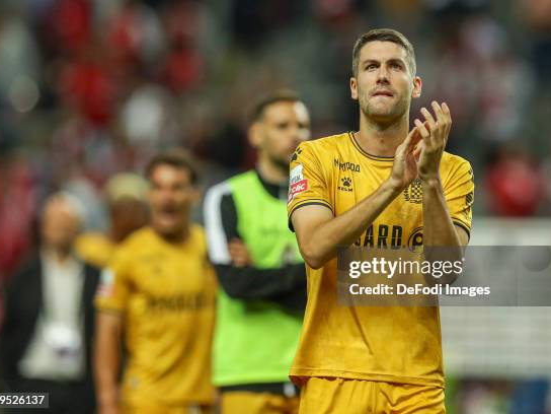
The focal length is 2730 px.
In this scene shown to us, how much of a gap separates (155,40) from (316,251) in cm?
2759

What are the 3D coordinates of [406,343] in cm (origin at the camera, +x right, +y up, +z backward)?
(52, -54, -1076)

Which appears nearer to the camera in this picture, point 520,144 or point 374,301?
point 374,301

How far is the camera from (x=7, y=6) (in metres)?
38.9

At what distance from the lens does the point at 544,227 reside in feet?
87.1

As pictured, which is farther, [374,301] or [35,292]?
[35,292]

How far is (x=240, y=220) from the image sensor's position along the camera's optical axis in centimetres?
1537

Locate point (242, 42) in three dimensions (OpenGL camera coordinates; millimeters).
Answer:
(-448, 2241, -37220)

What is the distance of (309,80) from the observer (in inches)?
1390

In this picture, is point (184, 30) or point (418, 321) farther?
point (184, 30)

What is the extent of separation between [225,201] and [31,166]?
1852 cm

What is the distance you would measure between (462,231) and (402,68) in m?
0.69

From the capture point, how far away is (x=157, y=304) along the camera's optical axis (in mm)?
16611

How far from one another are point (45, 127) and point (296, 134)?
20650mm

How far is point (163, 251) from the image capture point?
16923mm

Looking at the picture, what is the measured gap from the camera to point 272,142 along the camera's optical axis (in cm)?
1564

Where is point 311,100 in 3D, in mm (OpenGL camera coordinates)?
(453, 1335, -34468)

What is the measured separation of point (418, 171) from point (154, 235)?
711cm

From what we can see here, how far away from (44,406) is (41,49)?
25.0 metres

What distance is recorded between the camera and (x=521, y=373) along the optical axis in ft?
77.8

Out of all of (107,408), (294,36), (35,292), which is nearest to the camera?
(107,408)

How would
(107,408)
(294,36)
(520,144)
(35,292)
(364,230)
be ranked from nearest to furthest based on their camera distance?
(364,230), (107,408), (35,292), (520,144), (294,36)

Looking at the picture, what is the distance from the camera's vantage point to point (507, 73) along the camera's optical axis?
32619 millimetres
